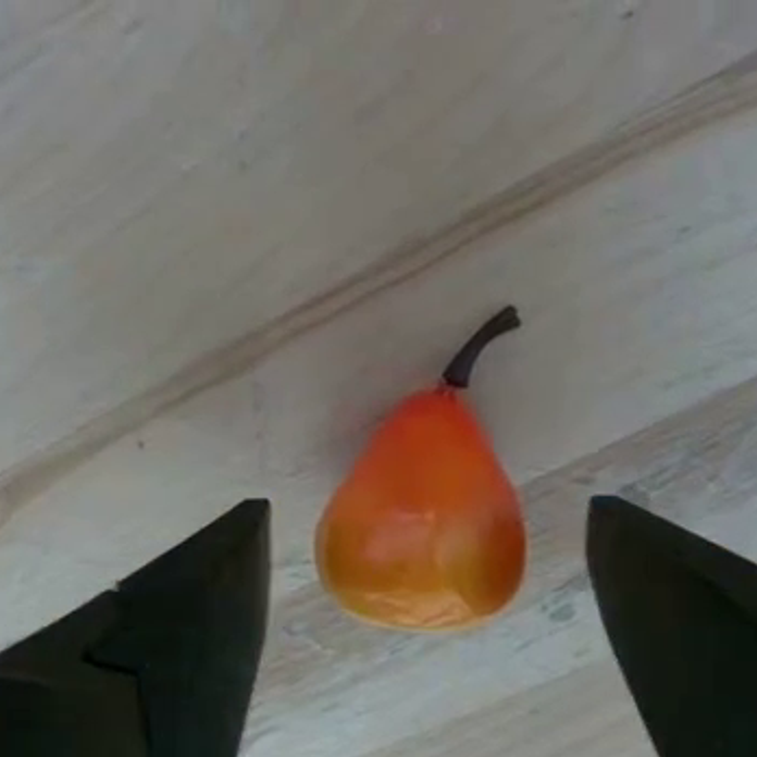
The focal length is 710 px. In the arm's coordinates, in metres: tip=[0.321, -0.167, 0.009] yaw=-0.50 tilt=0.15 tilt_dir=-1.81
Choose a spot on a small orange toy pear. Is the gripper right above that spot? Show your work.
Small orange toy pear: at (420, 516)
Where the gripper would land: (425, 521)
Error right in the image: about -0.002 m
Error up in the image: about 0.007 m
Image right, in the arm's axes = (cos(yaw), sin(yaw)) = (cos(-0.50), sin(-0.50)) = (0.878, -0.479)
Image up, in the arm's axes = (-sin(yaw), cos(yaw)) = (0.479, 0.878)
Move = error right * image right + error up * image up = -0.002 * (0.878, -0.479) + 0.007 * (0.479, 0.878) = (0.002, 0.007) m
Target = tip + move = (0.321, -0.167) + (0.002, 0.007) = (0.323, -0.160) m
Distance to move = sqrt(0.002^2 + 0.007^2) = 0.007 m
Lined up (within 0.02 m)? 0.007 < 0.02, so yes
